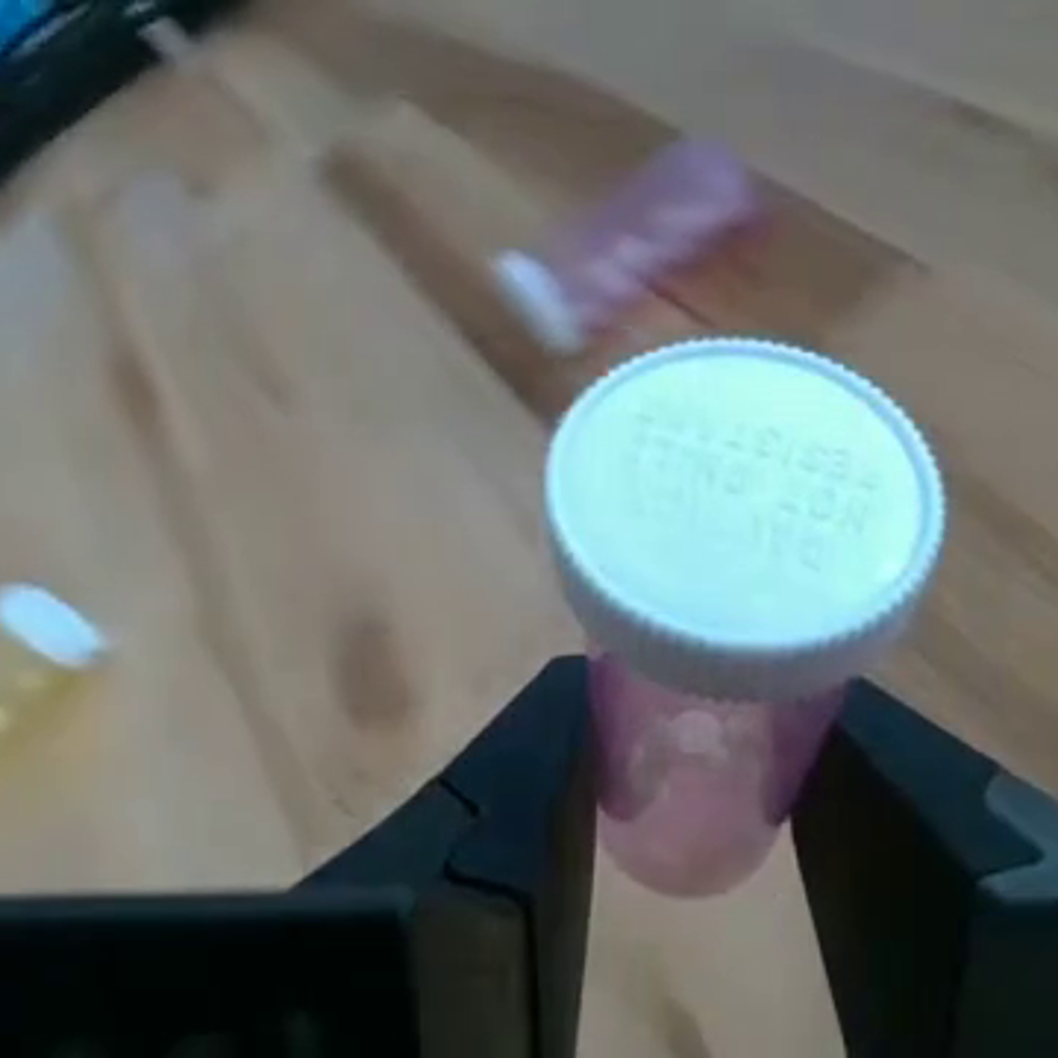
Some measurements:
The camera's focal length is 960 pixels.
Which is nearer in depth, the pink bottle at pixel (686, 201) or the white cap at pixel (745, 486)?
The white cap.

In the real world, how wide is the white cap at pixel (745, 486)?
2.6 centimetres.

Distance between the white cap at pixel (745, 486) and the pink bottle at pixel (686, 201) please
20.4 centimetres.

